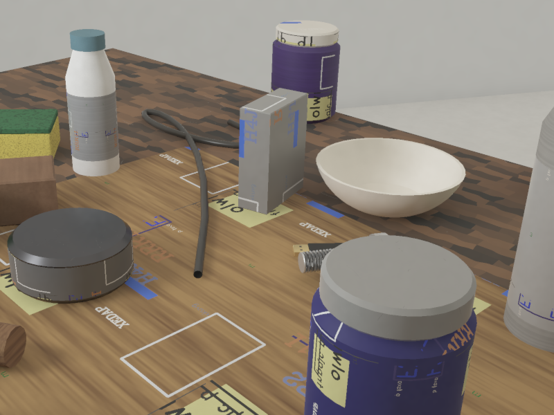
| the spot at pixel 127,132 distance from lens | 32.3 in |
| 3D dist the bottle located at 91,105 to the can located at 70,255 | 8.5 in |
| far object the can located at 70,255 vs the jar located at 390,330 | the can |
